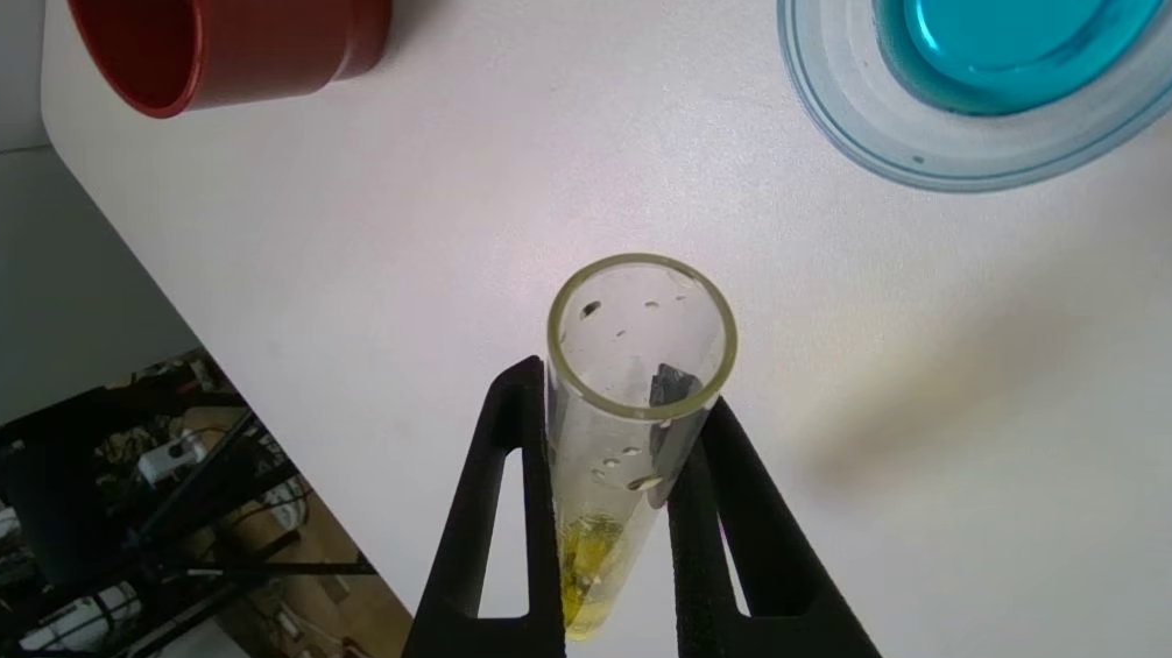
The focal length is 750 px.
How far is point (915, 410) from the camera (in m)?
0.239
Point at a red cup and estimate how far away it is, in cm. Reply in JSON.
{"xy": [276, 43], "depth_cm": 25.7}
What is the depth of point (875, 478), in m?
0.256
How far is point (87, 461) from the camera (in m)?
1.602
